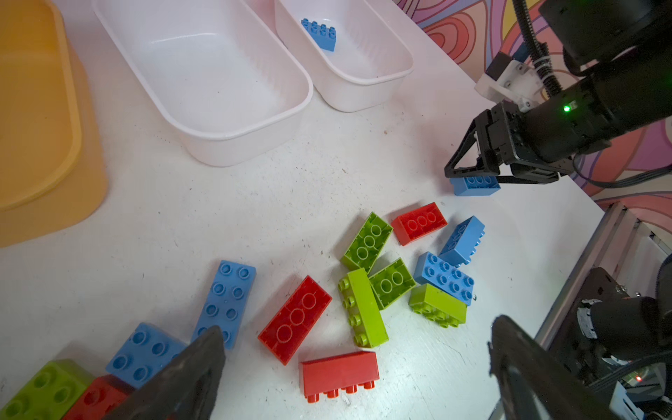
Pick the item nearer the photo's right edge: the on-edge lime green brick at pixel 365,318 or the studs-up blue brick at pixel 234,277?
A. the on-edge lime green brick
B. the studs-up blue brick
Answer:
A.
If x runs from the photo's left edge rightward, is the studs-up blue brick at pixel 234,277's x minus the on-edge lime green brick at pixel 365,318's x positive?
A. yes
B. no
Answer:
B.
